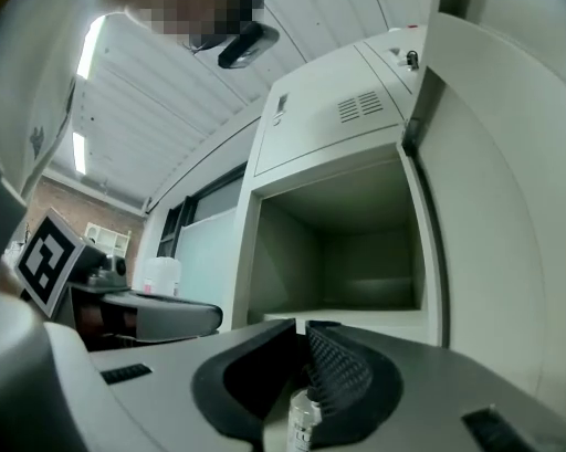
> how far away is the white jug at (159,276) from the camera in this shot
Roughly is fine. Tell me briefly.
38 inches, roughly.
> What's the 3D distance the white jug at (159,276) to pixel (338,118)? Roughly is fine. Answer in a sentence.
My estimate is 51 inches.
> I need to know: is pixel (387,244) nearer the camera than pixel (338,118) is?
No
> How far is pixel (301,200) from me, looking through this camera? Roughly is fine. Tell me briefly.
14 inches from the camera.
> Camera distance of pixel (206,291)? Roughly is fine. Answer in a sentence.
It's about 61 inches away.
> what depth is pixel (415,177) at
Roughly is fine. Answer in a sentence.
It's 5 inches away.
> So how far away from us is pixel (181,155) in this picture? Roughly is fine. Tell me briefly.
87 inches.
